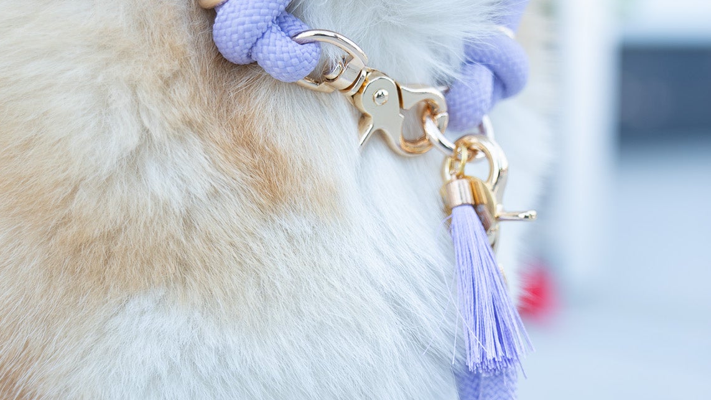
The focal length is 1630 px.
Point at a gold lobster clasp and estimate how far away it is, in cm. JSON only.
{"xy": [381, 98], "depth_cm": 48.9}
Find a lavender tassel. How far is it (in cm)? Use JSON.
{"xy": [484, 298], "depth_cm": 48.6}
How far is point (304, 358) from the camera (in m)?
0.48
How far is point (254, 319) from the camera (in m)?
0.48
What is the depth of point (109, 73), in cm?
47.7
